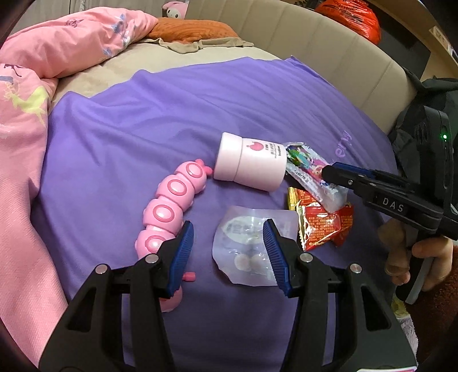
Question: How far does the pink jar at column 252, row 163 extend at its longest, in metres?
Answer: ~0.066 m.

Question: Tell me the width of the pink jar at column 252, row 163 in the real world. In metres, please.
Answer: ~0.047 m.

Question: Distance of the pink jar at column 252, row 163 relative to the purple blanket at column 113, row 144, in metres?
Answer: ~0.151 m.

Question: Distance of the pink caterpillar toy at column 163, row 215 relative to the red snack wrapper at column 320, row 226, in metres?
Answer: ~0.146 m.

